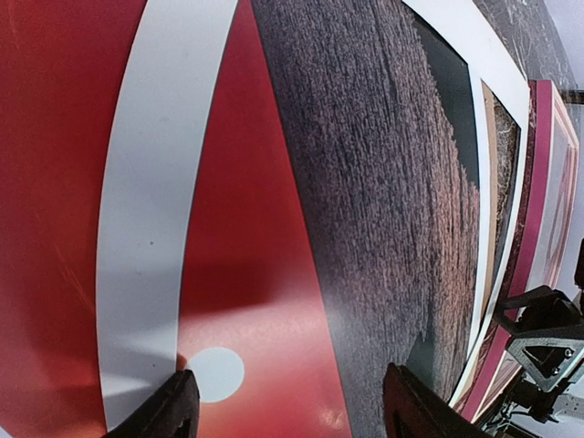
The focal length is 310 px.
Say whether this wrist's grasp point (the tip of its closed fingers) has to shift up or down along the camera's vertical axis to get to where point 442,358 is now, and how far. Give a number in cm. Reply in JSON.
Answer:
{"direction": "down", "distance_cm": 5.1}

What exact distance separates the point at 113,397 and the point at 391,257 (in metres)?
0.126

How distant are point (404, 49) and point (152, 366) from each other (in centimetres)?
15.8

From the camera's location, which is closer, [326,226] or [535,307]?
[326,226]

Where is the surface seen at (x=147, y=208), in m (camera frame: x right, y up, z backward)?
(-0.037, 0.003, -0.079)

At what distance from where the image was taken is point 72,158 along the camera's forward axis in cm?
6.6

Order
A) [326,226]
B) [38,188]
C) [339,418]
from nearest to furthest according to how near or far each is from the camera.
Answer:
1. [38,188]
2. [326,226]
3. [339,418]

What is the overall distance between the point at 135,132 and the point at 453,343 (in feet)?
0.808

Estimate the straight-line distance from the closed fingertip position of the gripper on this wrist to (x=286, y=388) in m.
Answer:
0.034

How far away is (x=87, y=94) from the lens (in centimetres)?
6.4

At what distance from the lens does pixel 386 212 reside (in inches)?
5.08

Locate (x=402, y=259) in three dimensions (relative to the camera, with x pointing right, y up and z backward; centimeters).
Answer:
(5.7, -1.9, -14.3)

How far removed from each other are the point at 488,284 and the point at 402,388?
0.200 m

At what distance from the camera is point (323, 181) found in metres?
0.108

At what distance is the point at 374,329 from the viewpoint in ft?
0.471

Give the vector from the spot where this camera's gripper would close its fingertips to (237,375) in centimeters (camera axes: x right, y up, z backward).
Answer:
(-2.0, -0.4, -1.4)

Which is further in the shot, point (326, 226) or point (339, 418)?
point (339, 418)

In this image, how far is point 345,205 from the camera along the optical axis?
0.116m

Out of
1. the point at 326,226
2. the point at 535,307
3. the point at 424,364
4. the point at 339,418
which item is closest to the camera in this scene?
the point at 326,226

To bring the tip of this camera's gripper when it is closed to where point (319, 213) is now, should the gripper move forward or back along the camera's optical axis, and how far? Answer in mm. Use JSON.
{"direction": "forward", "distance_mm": 18}

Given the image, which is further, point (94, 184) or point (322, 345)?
point (322, 345)

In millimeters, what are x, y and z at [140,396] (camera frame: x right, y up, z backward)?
(-49, -60, -87)

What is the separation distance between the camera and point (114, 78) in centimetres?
6.7

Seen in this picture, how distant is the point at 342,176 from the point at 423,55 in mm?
78

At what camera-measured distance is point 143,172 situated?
0.076 meters

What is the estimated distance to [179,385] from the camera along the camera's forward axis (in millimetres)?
79
